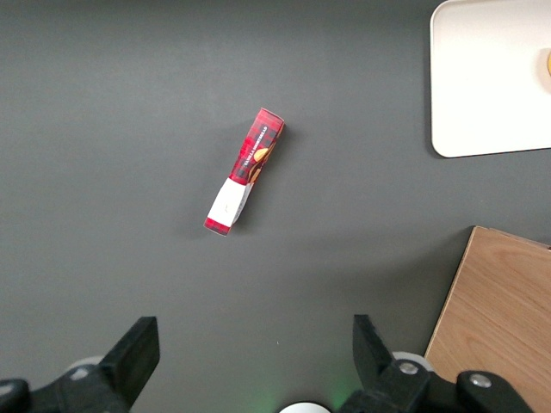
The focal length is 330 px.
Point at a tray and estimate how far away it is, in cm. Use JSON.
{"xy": [481, 102], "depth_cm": 60.1}
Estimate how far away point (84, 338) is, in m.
0.69
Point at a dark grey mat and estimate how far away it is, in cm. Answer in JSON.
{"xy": [104, 129], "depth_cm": 61.2}
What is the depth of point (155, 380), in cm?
70.3
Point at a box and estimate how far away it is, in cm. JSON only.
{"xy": [246, 171], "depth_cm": 52.0}
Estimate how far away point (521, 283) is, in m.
0.50
